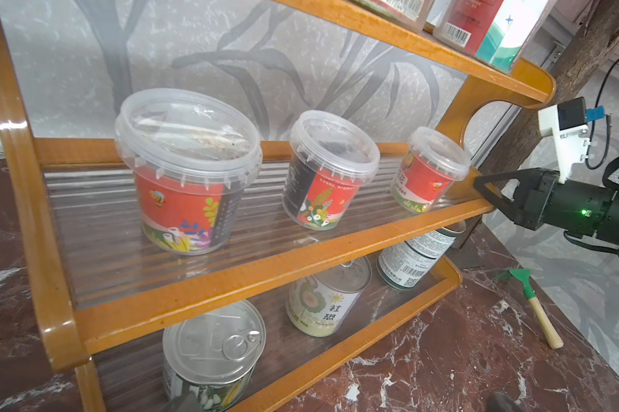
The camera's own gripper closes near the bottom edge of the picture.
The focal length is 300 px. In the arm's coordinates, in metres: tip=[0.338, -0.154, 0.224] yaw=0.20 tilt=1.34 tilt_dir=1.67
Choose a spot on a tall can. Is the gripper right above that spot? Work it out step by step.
Tall can: pixel (323, 295)
Going straight down, the gripper lands: below the picture
Error right in the picture ≈ 0.036 m
Error up in the picture ≈ 0.151 m
Picture right, in the arm's axes = (cos(yaw), sin(yaw)) = (cos(0.20), sin(0.20)) = (0.980, 0.199)
Picture up, in the arm's axes = (-sin(yaw), cos(yaw)) = (-0.199, 0.980)
Move = error right · picture right + error up · picture up = 0.036 · (0.980, 0.199) + 0.151 · (-0.199, 0.980) = (0.005, 0.155) m
Target = tip + move = (0.338, -0.154) + (0.005, 0.155) = (0.343, 0.001) m
Distance to move = √(0.005² + 0.155²) = 0.155 m
Lined up (within 0.02 m)? 0.155 ≥ 0.02, so no
